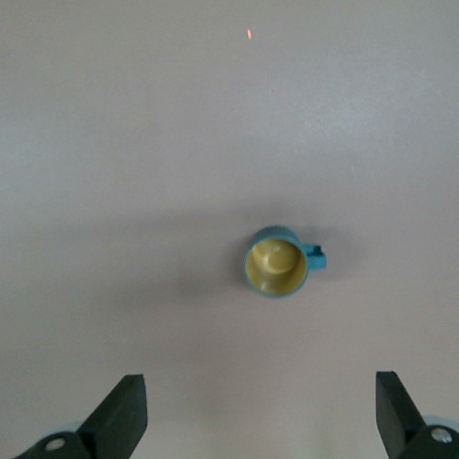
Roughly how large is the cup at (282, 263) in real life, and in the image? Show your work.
Real size: about 9.3 cm
Edge pixels: (265, 295), (297, 238)
Apparent size = sqrt((297 - 265)^2 + (295 - 238)^2) = 65 px
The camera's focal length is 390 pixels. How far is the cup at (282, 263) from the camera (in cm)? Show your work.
Depth = focal length * real size / apparent size = 390 * 9.3 / 65 = 55.8 cm
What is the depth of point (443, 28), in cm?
52.7
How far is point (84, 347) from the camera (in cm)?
61.6
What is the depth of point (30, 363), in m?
0.62
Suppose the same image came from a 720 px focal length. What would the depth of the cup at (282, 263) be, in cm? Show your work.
Depth = focal length * real size / apparent size = 720 * 9.3 / 65 = 103.0 cm
